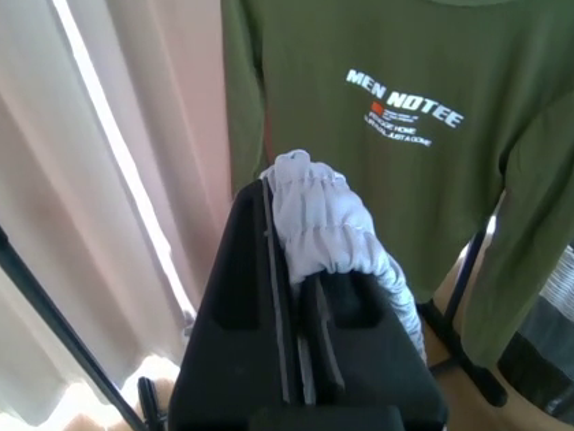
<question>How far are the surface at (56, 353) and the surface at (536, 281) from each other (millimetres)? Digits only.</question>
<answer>890</answer>
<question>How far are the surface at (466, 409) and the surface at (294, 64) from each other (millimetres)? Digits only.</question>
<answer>910</answer>
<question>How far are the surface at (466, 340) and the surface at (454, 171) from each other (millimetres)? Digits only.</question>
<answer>408</answer>
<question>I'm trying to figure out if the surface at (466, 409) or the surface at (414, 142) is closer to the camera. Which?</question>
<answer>surface at (414, 142)</answer>
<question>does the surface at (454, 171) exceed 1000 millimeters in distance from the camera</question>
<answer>no</answer>
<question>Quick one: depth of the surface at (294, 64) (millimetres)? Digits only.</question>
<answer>559</answer>
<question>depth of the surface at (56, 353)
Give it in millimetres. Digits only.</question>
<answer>897</answer>
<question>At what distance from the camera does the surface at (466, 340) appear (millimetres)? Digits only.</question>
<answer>848</answer>
